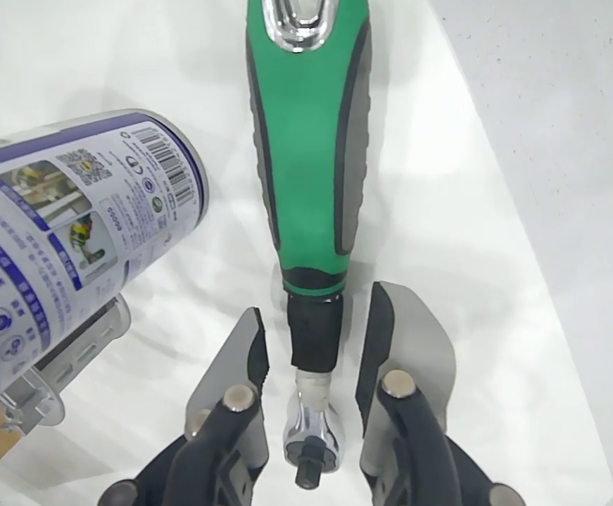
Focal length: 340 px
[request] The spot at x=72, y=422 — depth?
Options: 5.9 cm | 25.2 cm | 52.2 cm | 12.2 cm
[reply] 25.2 cm
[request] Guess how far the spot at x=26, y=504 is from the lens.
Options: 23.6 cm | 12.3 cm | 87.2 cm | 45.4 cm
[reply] 45.4 cm
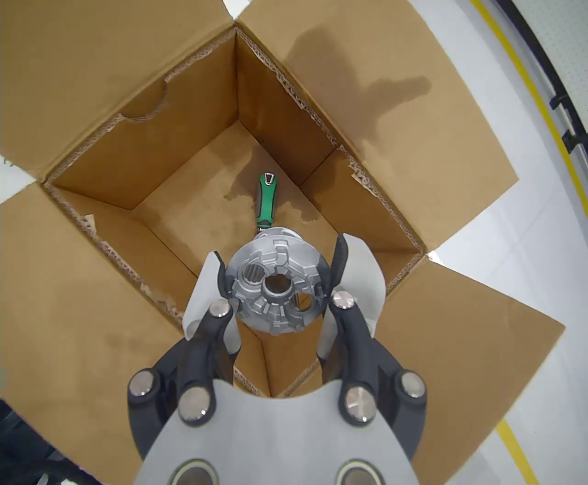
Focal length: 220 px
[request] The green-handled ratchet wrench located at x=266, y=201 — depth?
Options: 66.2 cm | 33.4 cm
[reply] 33.4 cm
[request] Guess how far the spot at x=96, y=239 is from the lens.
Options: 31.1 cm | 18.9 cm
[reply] 18.9 cm
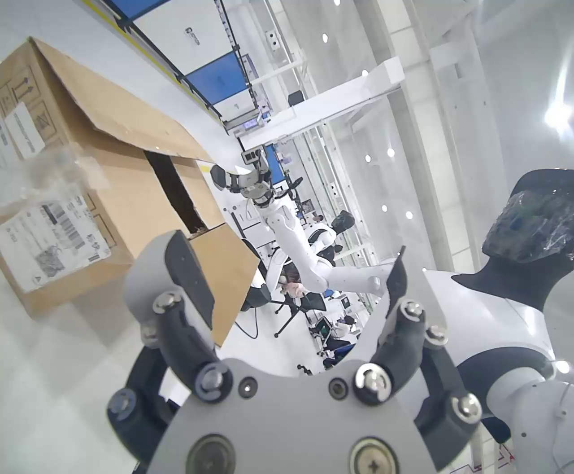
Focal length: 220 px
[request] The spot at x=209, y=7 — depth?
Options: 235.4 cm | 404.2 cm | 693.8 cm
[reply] 235.4 cm
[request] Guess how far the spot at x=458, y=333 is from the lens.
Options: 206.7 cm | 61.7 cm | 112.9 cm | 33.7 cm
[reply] 33.7 cm
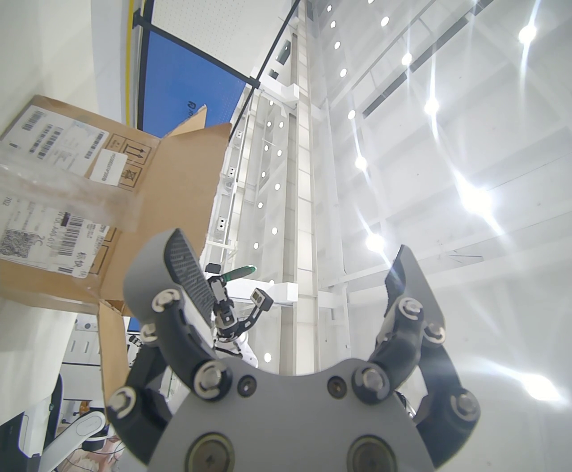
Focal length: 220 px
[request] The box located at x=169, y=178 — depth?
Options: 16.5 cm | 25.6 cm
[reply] 25.6 cm
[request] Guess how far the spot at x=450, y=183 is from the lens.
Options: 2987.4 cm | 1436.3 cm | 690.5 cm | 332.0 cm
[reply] 332.0 cm
